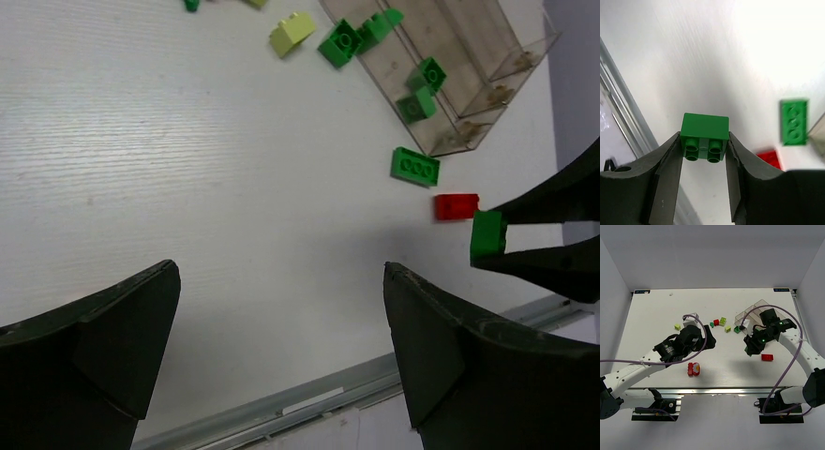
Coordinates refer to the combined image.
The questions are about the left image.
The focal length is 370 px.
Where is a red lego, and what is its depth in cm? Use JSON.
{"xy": [456, 204], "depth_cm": 44.5}
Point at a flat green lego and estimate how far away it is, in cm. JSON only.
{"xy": [414, 166], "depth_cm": 42.5}
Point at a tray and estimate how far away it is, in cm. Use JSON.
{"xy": [488, 56], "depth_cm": 49.9}
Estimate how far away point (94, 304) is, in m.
0.10
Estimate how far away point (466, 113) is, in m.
0.47
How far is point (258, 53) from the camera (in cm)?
35.3
